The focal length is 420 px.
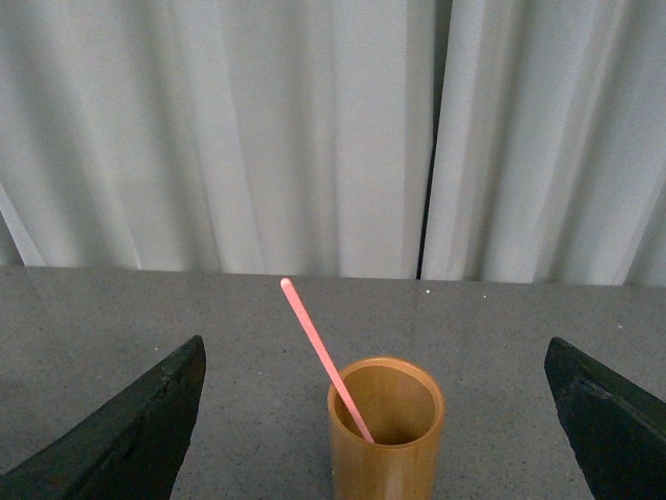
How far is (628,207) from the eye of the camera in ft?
1.82

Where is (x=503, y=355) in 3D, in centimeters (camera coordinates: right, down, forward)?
(20.1, 11.9, 49.0)

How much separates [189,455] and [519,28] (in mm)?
585

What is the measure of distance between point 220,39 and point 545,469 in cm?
55.3

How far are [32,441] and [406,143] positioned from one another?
51.7cm

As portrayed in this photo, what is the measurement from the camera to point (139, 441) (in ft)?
0.24

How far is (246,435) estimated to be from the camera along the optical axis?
1.317 ft

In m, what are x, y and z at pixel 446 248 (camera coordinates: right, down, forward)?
(0.164, -0.011, 0.603)

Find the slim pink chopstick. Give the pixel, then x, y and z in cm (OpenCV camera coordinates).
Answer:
(321, 353), at (-0.9, 6.5, 27.5)

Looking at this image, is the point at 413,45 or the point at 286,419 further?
the point at 413,45

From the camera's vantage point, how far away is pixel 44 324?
1.819ft

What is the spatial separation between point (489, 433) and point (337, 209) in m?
0.34

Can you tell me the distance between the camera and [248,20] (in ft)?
1.54

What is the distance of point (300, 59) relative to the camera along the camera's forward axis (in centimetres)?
51.0

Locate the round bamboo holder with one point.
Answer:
[387, 443]

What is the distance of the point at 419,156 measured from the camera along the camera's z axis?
1.798 ft

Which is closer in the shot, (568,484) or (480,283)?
(568,484)

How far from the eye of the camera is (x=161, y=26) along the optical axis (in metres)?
0.51
